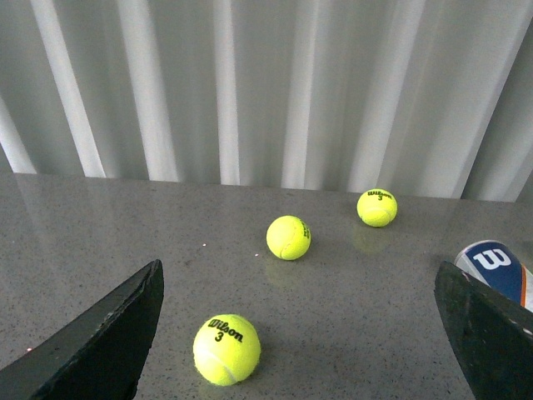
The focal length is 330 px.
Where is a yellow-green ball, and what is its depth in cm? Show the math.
Pixel: (376, 204)
Endpoints: (357, 207), (396, 207)
Span in the image = 396 - 357 = 39 px
True span ≈ 6.6 cm
Depth = focal length · true span / span in the image = 330 · 6.6 / 39 = 55.8 cm
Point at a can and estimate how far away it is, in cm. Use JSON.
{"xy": [487, 260], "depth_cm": 36.9}
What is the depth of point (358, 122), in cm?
64.5
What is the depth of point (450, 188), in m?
0.70
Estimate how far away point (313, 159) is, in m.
0.68
